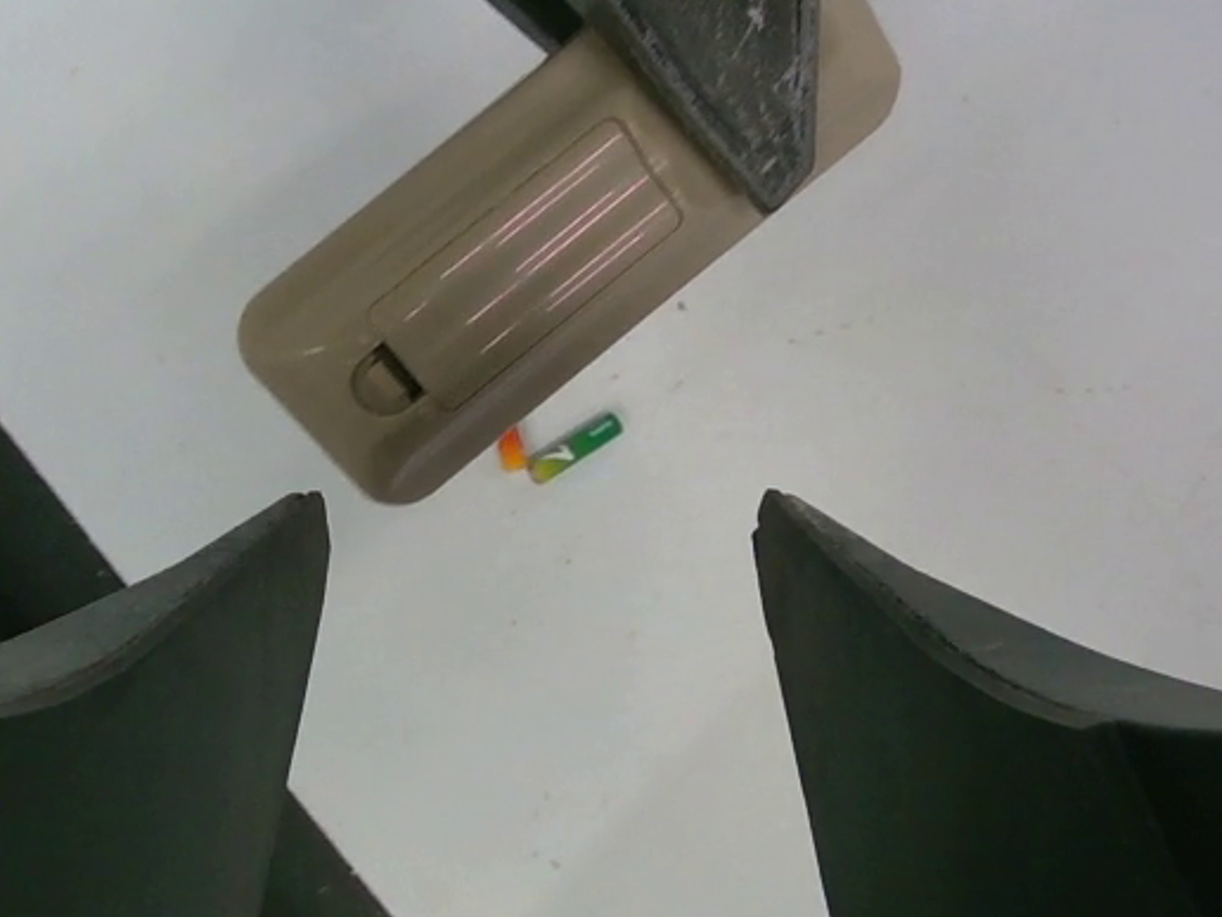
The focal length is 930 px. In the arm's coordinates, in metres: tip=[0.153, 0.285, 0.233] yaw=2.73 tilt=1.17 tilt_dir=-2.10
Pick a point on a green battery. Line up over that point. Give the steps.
Green battery: at (548, 463)
Going straight down, the gripper lands at: (393, 597)
Error right in the picture ≈ 0.060 m
Error up in the picture ≈ 0.053 m
Picture right, in the arm's axes = (cos(yaw), sin(yaw)) = (cos(2.73), sin(2.73)) = (-0.916, 0.400)
Picture up, in the arm's axes = (-sin(yaw), cos(yaw)) = (-0.400, -0.916)
Move = error right × picture right + error up × picture up = 0.060 × (-0.916, 0.400) + 0.053 × (-0.400, -0.916) = (-0.076, -0.025) m
Goal = tip + move = (0.153, 0.285) + (-0.076, -0.025) = (0.077, 0.260) m
Length of the move = √((-0.076)² + (-0.025)²) = 0.080 m
Already lined up (within 0.02 m)? 0.080 ≥ 0.02, so no
